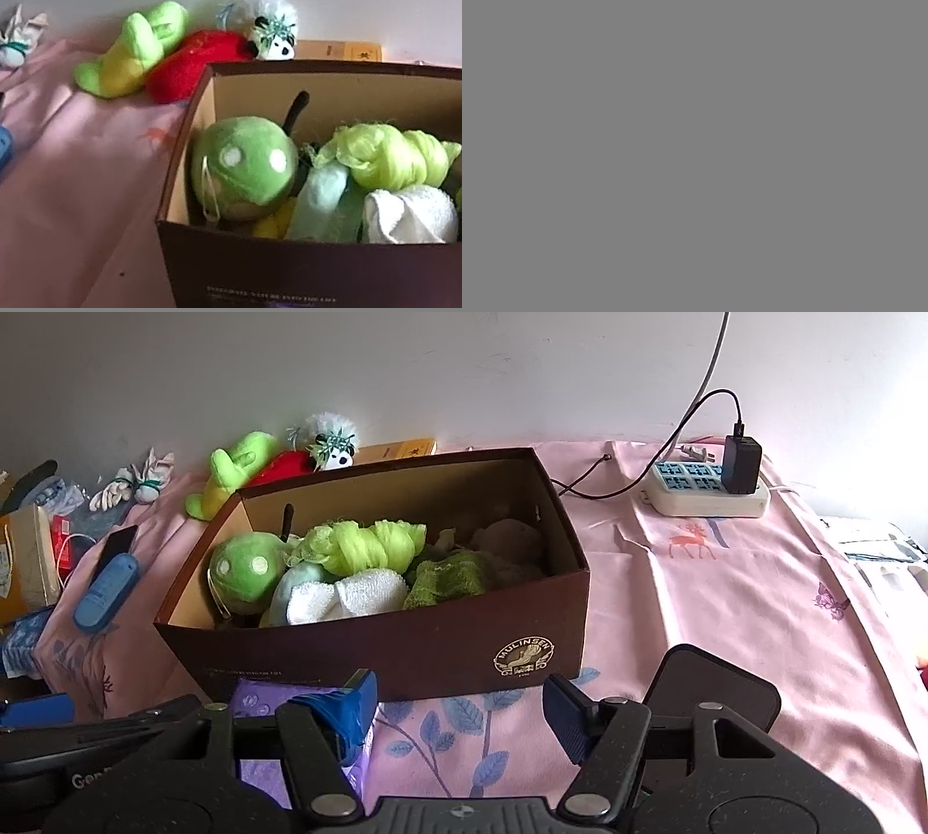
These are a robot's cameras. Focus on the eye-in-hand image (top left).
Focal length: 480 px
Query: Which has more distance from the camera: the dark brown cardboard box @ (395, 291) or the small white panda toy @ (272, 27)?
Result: small white panda toy
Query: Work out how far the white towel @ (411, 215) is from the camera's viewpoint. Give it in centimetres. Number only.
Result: 28.3
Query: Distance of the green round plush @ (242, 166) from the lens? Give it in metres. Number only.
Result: 0.316
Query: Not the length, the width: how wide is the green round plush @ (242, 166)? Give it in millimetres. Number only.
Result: 73
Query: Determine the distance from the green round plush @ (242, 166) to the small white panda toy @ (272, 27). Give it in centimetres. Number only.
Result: 36.8
